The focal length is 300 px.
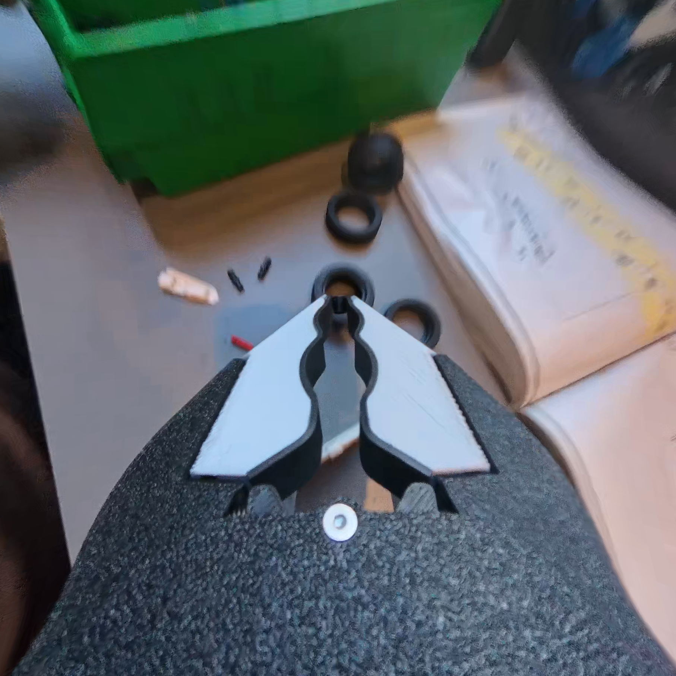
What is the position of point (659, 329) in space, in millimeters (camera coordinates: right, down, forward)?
(241, -7, 220)

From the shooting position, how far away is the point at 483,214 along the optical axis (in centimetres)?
22.5

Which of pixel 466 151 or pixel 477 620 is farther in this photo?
pixel 466 151

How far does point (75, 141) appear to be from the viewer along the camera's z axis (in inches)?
9.01

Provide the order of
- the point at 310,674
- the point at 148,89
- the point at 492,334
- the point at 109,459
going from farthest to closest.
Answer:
the point at 492,334 > the point at 109,459 > the point at 148,89 > the point at 310,674

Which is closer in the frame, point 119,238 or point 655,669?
point 655,669

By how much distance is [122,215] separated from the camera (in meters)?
0.218

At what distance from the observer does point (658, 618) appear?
0.187m

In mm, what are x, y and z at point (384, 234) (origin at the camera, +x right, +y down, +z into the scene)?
(39, -86, 243)

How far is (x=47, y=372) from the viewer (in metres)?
0.187

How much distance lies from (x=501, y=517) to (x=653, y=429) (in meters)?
0.252

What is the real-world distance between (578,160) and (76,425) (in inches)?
17.24

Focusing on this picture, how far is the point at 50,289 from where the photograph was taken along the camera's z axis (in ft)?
0.653

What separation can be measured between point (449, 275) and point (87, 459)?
0.865 ft

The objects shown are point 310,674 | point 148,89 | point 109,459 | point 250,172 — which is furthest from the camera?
point 250,172

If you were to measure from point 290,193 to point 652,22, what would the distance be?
1.056ft

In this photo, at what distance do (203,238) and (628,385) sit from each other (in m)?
0.328

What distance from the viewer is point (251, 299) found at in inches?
8.47

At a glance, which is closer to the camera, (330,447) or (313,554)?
(313,554)

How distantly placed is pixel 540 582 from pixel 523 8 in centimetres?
43.3

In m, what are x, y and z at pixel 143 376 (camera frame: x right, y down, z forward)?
(-0.122, 0.024, 0.193)

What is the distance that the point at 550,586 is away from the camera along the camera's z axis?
0.045 metres

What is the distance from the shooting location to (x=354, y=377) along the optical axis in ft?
0.689
